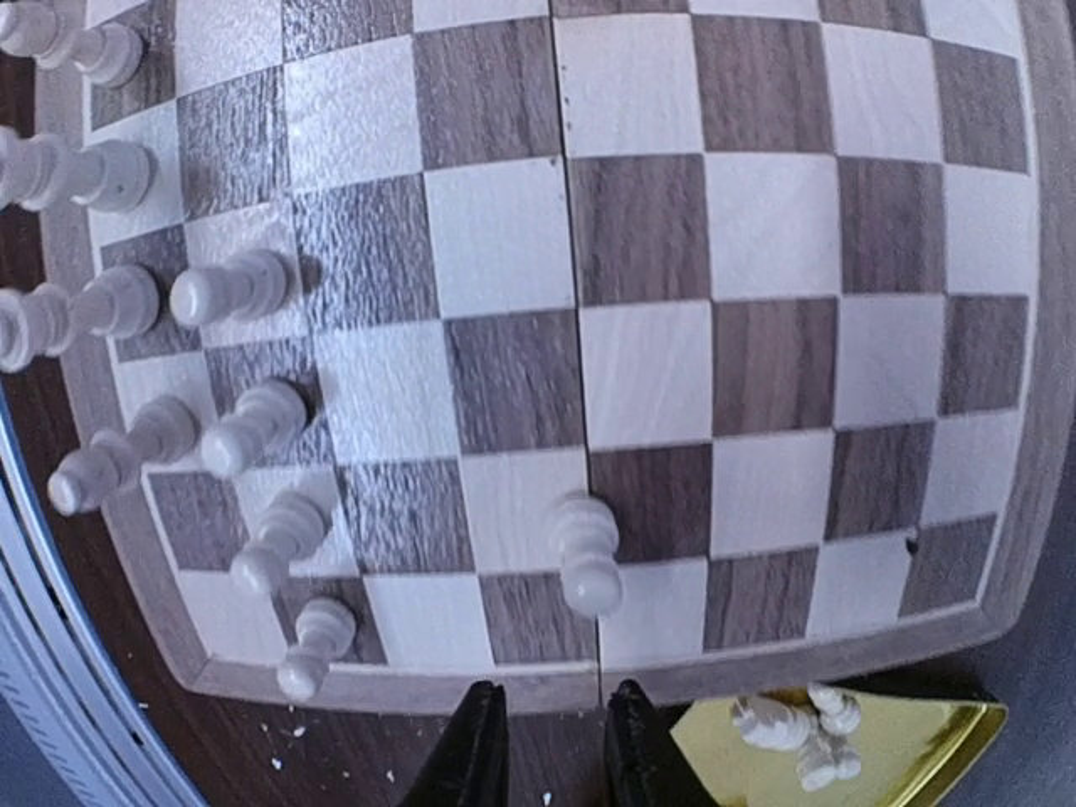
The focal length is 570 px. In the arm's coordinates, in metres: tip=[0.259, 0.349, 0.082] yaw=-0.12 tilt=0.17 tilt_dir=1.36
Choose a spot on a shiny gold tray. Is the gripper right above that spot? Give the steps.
Shiny gold tray: pixel (917, 743)
Spot straight below the gripper: (552, 584)
Gap right in the image ≈ 0.168 m
Gap up in the image ≈ -0.128 m
Image right, in the arm's axes = (cos(yaw), sin(yaw)) = (cos(-0.12), sin(-0.12)) = (0.993, -0.120)
Image up, in the arm's axes = (-sin(yaw), cos(yaw)) = (0.120, 0.993)
Move = gap right × image right + gap up × image up = 0.168 × (0.993, -0.120) + (-0.128) × (0.120, 0.993) = (0.151, -0.147) m
Goal = tip + move = (0.259, 0.349) + (0.151, -0.147) = (0.410, 0.202) m
Length of the move = √(0.151² + (-0.147)²) = 0.211 m
Lined up (within 0.02 m)? 0.211 ≥ 0.02, so no
